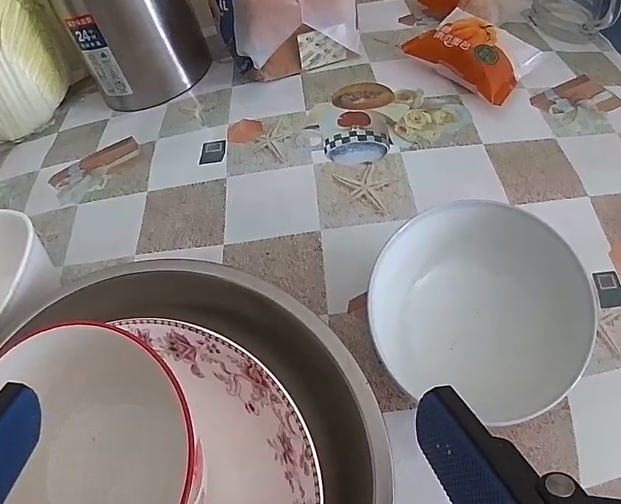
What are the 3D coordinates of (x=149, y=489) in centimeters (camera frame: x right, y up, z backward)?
(-7.4, -11.7, -18.9)

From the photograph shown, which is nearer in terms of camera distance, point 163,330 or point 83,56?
point 163,330

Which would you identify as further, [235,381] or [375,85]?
[375,85]

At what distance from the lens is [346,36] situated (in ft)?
1.242

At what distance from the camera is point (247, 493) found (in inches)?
7.39

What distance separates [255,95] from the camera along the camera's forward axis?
39.6 cm

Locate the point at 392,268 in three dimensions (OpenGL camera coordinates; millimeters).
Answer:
(41, -8, -224)

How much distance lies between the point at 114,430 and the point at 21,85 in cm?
35.8

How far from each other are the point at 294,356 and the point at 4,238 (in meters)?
0.247

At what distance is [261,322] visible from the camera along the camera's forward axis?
214 mm

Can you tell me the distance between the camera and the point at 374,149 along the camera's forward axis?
338mm

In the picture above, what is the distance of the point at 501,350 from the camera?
0.752 ft

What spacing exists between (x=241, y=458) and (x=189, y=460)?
68 millimetres

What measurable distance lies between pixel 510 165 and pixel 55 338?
0.312 m

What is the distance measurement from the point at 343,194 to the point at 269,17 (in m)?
0.161

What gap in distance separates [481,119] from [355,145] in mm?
109

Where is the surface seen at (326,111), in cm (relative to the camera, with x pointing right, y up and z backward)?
(1.5, 11.6, -36.7)

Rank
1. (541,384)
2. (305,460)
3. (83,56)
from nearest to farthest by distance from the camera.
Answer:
(305,460)
(541,384)
(83,56)

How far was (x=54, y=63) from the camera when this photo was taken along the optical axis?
0.396 meters

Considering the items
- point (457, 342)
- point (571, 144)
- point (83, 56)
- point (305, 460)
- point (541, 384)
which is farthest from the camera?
point (83, 56)

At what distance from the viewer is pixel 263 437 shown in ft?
0.636

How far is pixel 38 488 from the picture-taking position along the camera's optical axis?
183 millimetres

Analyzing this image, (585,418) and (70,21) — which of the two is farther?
(70,21)
